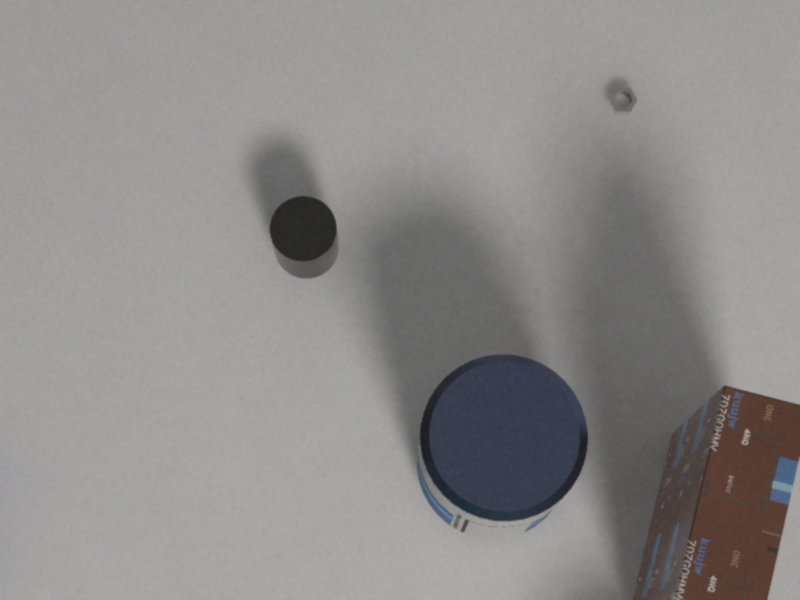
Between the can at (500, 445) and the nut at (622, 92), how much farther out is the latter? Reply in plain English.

Around 5.5 inches deeper.

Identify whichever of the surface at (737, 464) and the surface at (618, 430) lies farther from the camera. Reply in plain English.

That would be the surface at (618, 430).

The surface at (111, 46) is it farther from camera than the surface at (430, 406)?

Yes.

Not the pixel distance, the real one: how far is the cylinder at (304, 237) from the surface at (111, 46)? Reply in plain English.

~6.1 inches

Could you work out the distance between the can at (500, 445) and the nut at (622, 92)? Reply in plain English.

9.1 inches

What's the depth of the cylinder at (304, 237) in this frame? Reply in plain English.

I'd say 38.5 inches.

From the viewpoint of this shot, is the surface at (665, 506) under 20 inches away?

No.

